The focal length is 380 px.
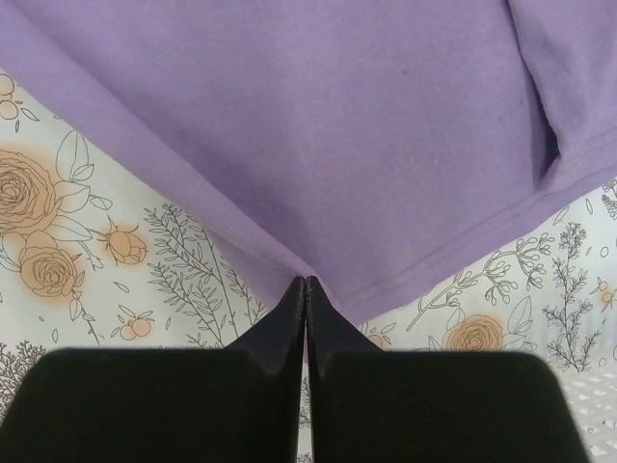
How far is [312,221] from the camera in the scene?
0.199m

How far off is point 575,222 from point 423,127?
114 millimetres

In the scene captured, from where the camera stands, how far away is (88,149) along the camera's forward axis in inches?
6.96

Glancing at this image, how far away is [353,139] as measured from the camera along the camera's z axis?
0.633 ft

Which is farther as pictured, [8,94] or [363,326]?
[363,326]

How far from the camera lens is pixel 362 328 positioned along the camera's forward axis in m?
0.220

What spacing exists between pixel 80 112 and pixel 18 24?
4.0cm

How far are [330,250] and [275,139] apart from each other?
0.064 meters

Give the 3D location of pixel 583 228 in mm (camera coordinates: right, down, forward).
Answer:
(166, -5, 226)

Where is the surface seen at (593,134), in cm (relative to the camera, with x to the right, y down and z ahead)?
(15.4, -5.5, 20.2)

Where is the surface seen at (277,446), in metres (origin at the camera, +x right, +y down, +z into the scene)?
(-0.005, 0.034, 0.061)

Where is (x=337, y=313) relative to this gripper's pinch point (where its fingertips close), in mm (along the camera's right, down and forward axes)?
(9, 2, -46)

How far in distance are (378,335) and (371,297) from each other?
2.6 centimetres

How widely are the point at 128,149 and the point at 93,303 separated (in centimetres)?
8.6

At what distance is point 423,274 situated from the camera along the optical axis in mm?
216

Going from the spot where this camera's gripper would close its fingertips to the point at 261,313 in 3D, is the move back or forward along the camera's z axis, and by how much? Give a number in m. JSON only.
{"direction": "forward", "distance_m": 0.059}

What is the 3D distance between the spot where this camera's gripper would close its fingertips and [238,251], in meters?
0.050

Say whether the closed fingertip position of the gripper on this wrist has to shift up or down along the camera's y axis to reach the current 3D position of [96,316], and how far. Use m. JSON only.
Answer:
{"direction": "down", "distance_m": 0.023}

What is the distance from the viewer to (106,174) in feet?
0.592

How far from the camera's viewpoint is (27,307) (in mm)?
190

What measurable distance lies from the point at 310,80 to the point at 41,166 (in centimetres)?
13.3

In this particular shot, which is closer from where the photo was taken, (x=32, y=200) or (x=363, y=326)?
(x=32, y=200)

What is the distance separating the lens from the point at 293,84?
183 millimetres

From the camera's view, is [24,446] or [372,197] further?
[372,197]

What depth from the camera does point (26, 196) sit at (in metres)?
0.178

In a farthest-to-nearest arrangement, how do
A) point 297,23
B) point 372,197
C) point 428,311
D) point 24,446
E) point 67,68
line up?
point 428,311
point 372,197
point 297,23
point 67,68
point 24,446

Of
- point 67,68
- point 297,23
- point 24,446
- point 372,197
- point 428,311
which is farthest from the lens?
point 428,311
